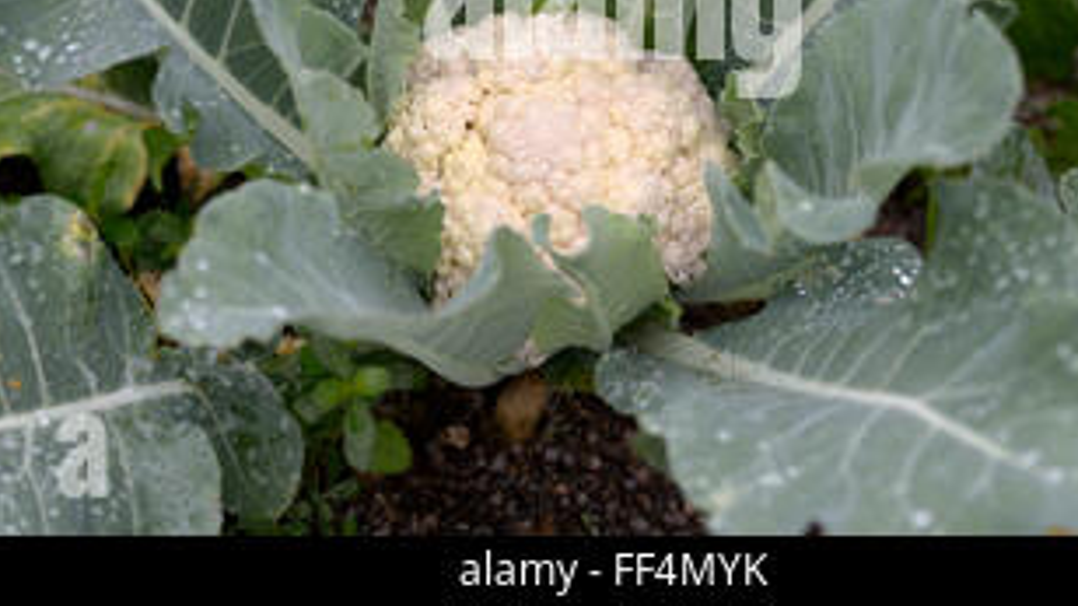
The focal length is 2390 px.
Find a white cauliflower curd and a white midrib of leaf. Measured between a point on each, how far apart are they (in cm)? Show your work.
White cauliflower curd: at (558, 138), depth ≈ 106.8 cm
White midrib of leaf: at (145, 1), depth ≈ 107.1 cm
Gap in the image plane ≈ 19.5 cm
Depth gap = 107.1 − 106.8 = 0.3 cm
Straight-line distance = √(gap in the image plane² + depth gap²) = √(19.5² + 0.3²) = 19.5 cm
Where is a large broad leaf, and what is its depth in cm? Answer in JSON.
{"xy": [908, 387], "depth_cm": 94.4}
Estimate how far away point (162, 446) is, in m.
1.047
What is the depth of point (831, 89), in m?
1.019
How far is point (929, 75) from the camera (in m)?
0.949
